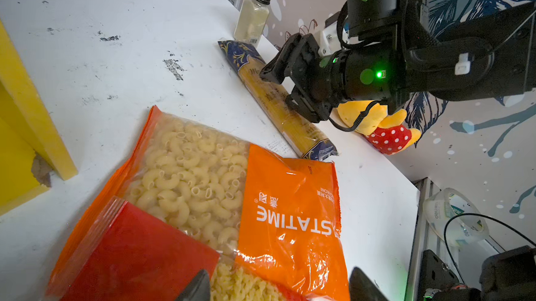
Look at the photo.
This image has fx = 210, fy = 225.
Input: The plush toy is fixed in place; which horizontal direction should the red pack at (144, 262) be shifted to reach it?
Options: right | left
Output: right
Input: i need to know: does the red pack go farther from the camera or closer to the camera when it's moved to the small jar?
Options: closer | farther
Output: farther
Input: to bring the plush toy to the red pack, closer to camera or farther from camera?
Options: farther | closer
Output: closer
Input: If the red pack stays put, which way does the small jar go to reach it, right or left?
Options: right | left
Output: left
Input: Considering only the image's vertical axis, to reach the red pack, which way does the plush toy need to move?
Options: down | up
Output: down
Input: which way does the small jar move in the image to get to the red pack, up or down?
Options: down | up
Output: down
